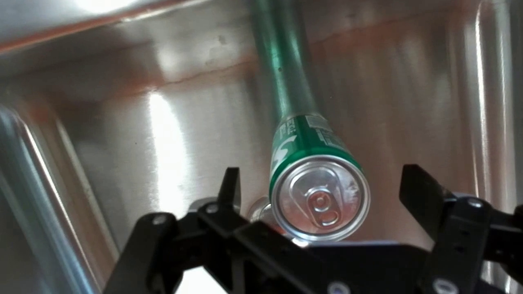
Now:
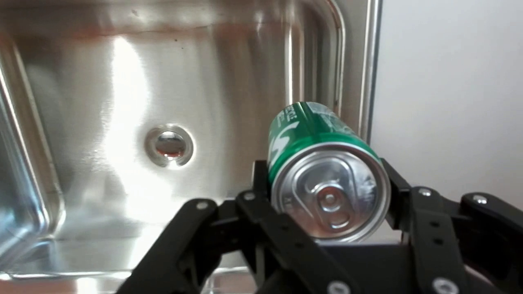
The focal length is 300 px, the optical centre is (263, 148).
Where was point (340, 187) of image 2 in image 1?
moved
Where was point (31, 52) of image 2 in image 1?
[80, 125]
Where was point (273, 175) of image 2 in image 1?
moved
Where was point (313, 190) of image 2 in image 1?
moved
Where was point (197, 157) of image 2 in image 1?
hidden
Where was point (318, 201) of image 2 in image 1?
moved
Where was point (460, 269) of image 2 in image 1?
on the gripper
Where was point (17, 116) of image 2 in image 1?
[72, 216]
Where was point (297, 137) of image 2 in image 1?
moved
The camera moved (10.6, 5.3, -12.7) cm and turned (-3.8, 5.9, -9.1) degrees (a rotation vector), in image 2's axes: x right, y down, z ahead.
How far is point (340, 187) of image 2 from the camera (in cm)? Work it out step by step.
Match in image 1: it moved, so can't triangulate
Estimated depth ≈ 13.3 cm
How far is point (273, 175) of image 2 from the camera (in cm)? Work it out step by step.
Match in image 1: it moved, so can't triangulate
Estimated depth ≈ 13.7 cm
